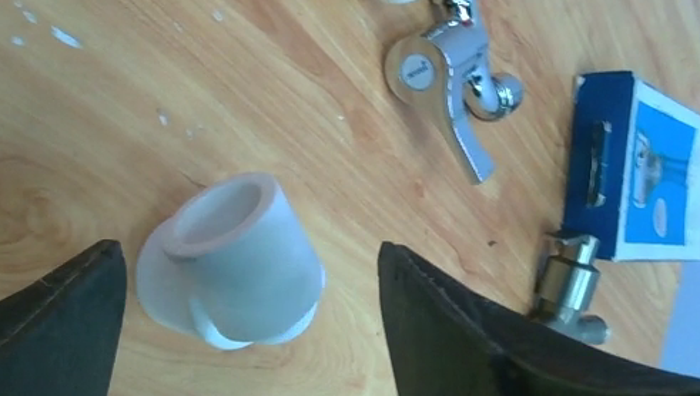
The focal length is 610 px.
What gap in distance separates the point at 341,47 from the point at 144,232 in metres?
0.110

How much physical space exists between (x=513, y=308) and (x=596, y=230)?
0.246 ft

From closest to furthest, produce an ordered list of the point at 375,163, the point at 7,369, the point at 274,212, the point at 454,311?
the point at 7,369 → the point at 454,311 → the point at 274,212 → the point at 375,163

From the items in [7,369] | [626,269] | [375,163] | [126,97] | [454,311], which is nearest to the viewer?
[7,369]

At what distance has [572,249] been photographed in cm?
37.8

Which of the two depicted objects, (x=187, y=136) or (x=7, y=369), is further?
(x=187, y=136)

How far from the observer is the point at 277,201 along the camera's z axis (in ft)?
0.490

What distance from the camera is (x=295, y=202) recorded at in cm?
23.0

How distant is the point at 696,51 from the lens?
23.84 inches

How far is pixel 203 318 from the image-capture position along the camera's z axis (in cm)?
15.7

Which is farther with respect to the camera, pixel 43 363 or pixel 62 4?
pixel 62 4

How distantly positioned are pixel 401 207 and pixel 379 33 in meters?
0.076

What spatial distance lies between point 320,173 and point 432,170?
0.253 ft

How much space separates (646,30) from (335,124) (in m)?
0.362

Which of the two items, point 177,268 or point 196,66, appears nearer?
point 177,268

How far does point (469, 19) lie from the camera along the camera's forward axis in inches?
10.92

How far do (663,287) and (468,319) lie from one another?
551mm

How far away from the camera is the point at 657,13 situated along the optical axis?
0.518 meters

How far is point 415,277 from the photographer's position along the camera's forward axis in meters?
0.119

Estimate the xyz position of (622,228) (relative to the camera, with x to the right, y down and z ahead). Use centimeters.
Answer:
(16.1, 1.8, 39.6)

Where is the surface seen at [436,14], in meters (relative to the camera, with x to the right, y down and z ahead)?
(0.039, -0.084, 0.288)

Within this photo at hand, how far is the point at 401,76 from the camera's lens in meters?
0.257

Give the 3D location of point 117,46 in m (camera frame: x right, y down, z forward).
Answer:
(-0.067, -0.044, 0.169)
